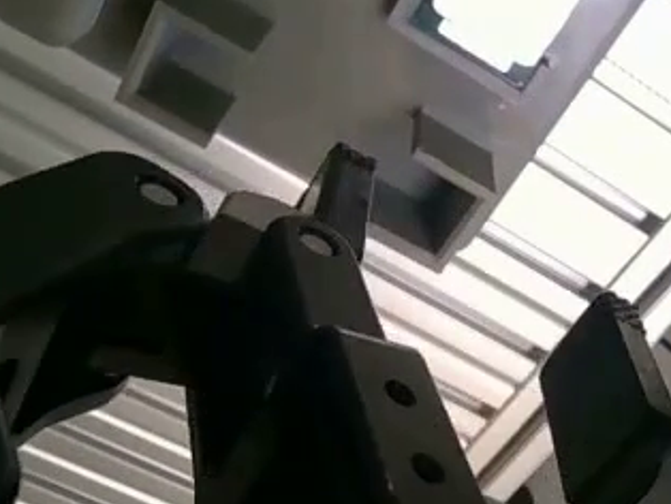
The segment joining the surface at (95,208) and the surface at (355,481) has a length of 4.6 centimetres.
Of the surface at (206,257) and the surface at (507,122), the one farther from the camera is the surface at (507,122).
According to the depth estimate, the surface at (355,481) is 7.5 centimetres from the camera.
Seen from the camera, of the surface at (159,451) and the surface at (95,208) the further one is the surface at (159,451).
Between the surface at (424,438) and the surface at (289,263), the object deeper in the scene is the surface at (289,263).
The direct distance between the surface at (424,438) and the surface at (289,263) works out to 3.1 centimetres.
